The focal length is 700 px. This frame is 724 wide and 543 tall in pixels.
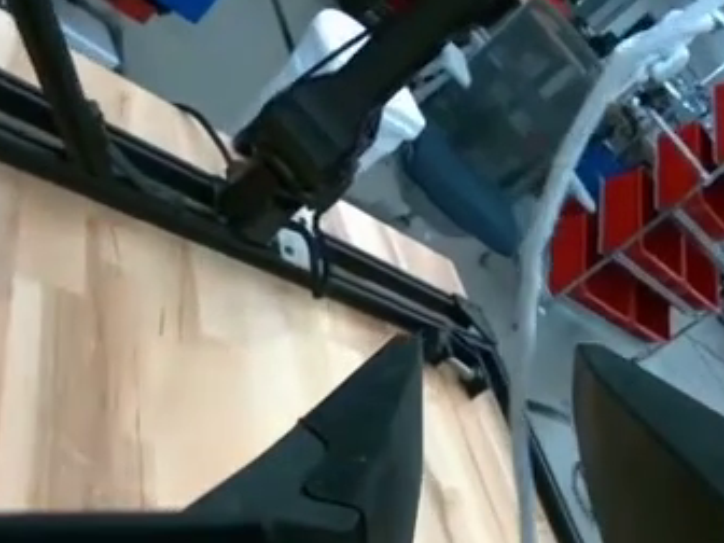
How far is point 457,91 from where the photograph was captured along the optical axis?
2379 mm

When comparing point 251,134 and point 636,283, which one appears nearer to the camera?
point 251,134

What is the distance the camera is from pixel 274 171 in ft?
1.858

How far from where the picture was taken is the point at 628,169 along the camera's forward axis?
318.4 cm

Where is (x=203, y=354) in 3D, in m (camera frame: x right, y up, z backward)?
(-0.110, -0.058, -0.509)

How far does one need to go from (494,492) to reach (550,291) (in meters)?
2.678

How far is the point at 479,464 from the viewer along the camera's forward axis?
2.233ft

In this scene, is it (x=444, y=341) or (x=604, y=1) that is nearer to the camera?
(x=444, y=341)

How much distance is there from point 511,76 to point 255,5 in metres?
1.511

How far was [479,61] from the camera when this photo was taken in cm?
237.1

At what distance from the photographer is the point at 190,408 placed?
468 mm

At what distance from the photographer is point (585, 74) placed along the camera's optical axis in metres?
2.482

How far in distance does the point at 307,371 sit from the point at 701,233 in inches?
116.31

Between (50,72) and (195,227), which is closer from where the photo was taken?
(50,72)

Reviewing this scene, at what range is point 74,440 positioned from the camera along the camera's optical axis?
397mm

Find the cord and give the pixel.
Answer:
[531, 332]

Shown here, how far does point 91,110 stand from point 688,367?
4393mm

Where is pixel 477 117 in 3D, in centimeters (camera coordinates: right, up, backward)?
(41.5, 54.9, -244.1)
